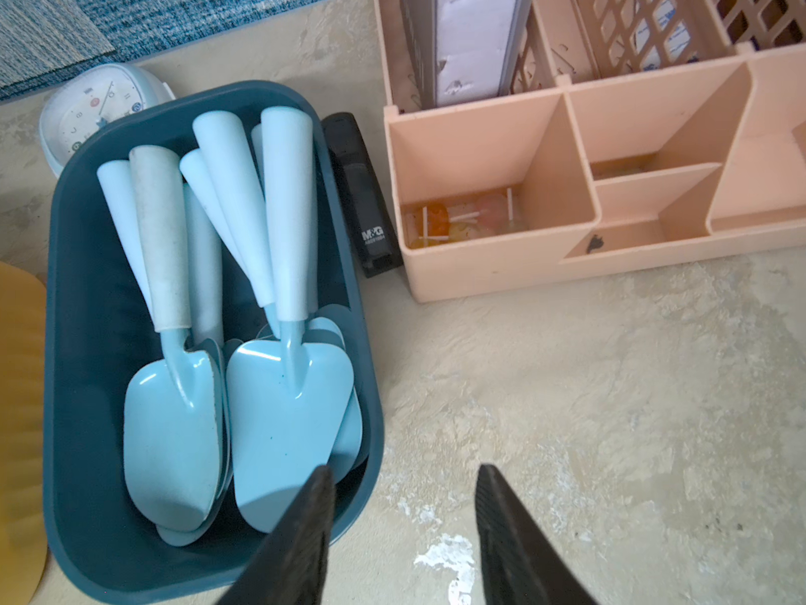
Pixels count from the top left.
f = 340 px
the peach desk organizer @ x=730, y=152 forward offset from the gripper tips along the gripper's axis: 11.5 cm
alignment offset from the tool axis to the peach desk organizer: Right by 15.6 cm; up by 7.4 cm
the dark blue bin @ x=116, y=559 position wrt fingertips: Left by 14.0 cm; down by 8.9 cm; forward by 3.0 cm
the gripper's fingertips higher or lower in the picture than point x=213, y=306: Lower
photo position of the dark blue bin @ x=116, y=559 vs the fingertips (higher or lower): Lower
